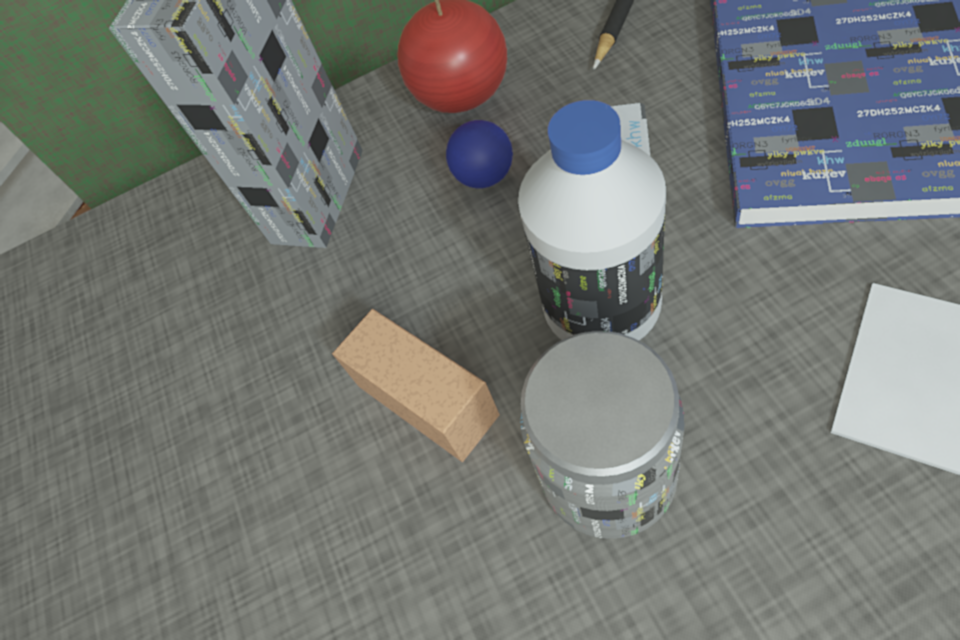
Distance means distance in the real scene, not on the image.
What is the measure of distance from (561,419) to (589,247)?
8.0 cm

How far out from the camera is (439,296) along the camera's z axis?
443mm

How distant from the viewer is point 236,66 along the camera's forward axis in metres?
0.37

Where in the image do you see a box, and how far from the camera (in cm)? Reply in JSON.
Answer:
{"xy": [418, 384], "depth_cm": 36.5}

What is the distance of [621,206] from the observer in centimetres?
31.4

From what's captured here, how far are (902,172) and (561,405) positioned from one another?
0.26m

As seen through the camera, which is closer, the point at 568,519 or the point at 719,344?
the point at 568,519

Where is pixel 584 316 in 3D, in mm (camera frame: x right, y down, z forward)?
(53, -2, 371)

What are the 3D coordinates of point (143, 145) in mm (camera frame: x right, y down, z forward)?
(-412, -214, 890)

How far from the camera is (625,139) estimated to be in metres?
0.47

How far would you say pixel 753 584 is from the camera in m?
0.33

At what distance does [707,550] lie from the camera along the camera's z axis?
13.44 inches

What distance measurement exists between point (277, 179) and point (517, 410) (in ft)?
0.63

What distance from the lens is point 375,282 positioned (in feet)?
1.50

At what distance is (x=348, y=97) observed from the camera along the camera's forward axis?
54.9cm

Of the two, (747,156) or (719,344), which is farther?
(747,156)

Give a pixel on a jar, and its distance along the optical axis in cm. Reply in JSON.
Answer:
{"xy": [604, 432], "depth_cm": 28.0}

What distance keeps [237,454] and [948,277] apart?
0.40 m

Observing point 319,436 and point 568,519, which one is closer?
point 568,519
